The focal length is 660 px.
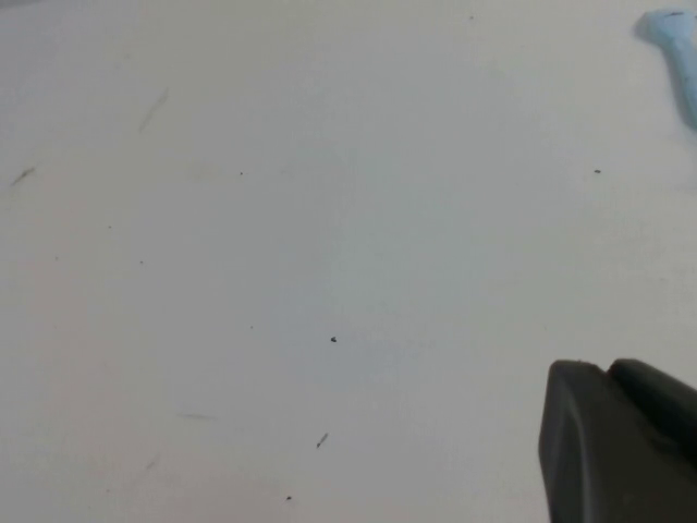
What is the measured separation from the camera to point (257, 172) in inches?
16.67

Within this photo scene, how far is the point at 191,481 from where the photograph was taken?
0.269 metres

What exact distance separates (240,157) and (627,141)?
0.783 ft

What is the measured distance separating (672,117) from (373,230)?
186 millimetres

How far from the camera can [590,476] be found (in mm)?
79

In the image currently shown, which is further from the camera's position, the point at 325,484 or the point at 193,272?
the point at 193,272

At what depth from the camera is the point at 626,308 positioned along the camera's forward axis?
291mm

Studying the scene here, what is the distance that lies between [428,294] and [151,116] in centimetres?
29.4

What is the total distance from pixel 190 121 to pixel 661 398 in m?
0.444

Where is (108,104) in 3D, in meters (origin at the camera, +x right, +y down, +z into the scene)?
(-0.193, -0.131, 0.532)

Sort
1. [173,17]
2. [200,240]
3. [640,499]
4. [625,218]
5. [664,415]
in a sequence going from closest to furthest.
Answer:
[640,499] < [664,415] < [625,218] < [200,240] < [173,17]

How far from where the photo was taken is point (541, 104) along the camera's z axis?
1.381 ft

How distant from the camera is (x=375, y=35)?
541mm

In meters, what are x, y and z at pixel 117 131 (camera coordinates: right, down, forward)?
(-0.174, -0.102, 0.497)

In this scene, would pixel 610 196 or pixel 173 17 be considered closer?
pixel 610 196

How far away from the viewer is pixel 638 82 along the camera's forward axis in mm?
417

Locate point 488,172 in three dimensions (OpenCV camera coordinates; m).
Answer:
(0.079, -0.055, 0.380)

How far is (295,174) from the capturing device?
1.360ft

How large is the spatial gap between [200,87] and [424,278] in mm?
293

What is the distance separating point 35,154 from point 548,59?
1.229 feet

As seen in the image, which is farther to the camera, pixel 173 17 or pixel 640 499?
pixel 173 17

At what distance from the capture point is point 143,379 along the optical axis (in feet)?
1.029

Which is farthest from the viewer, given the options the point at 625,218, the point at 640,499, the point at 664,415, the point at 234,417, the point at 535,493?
the point at 625,218
